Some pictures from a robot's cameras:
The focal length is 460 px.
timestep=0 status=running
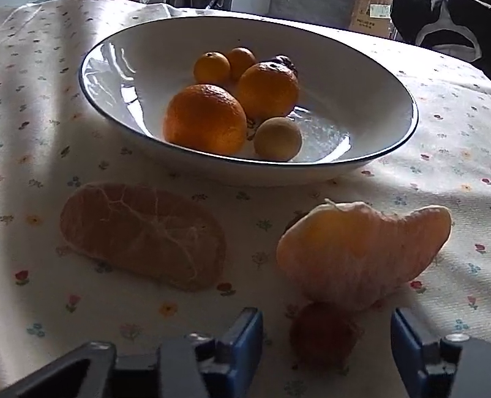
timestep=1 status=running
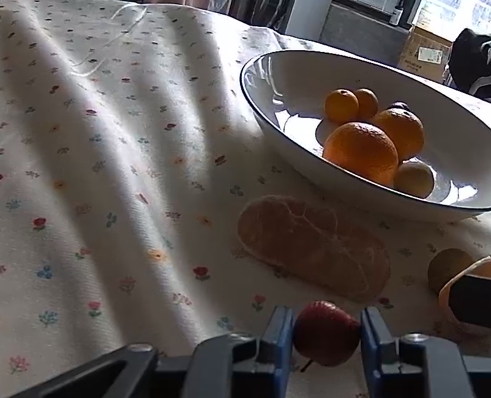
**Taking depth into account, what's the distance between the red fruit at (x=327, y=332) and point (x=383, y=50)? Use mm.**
2765 mm

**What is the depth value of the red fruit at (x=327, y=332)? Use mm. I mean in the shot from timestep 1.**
132 mm

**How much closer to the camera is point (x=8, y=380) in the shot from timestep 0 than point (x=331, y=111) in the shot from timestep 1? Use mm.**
200 mm

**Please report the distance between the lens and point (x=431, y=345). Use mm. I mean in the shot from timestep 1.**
92 mm

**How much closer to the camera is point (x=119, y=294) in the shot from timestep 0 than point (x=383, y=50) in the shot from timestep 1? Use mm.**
2420 mm

